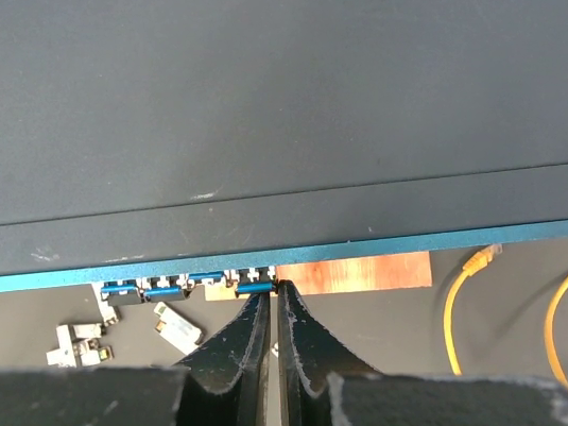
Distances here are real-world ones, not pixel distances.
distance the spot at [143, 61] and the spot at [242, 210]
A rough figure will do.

6 cm

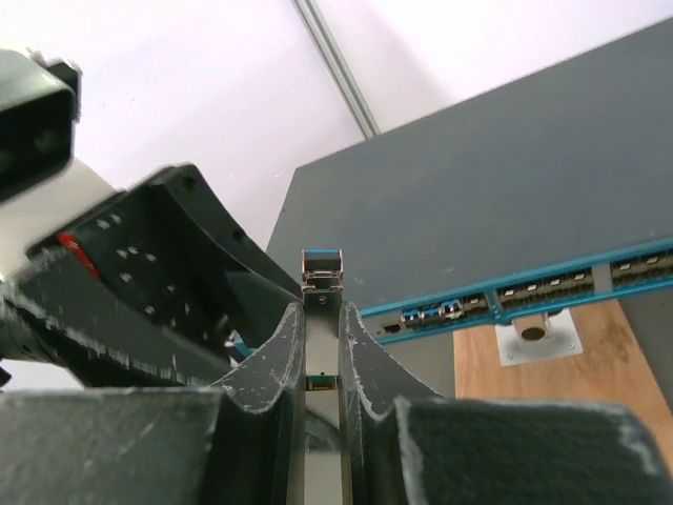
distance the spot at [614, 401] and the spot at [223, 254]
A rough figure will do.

47 cm

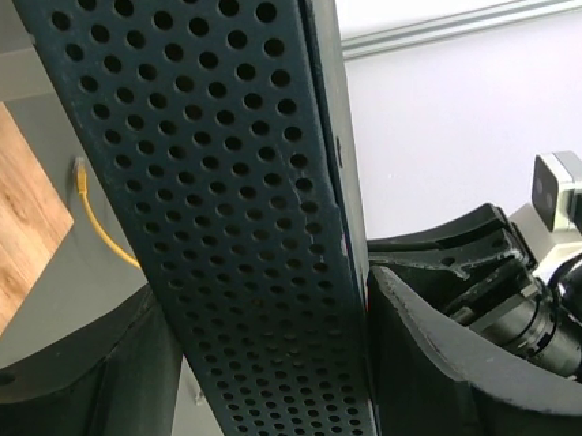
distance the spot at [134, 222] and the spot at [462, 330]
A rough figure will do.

6 cm

